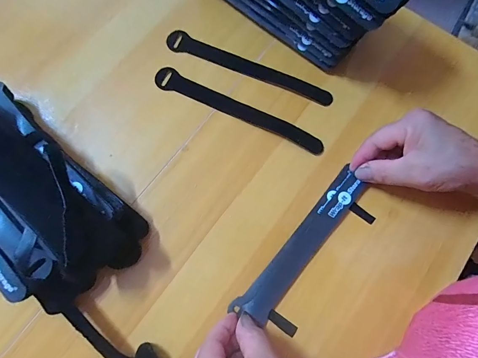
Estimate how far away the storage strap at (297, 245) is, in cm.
30.3
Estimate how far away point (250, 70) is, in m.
0.349
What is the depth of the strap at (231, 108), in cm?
33.7
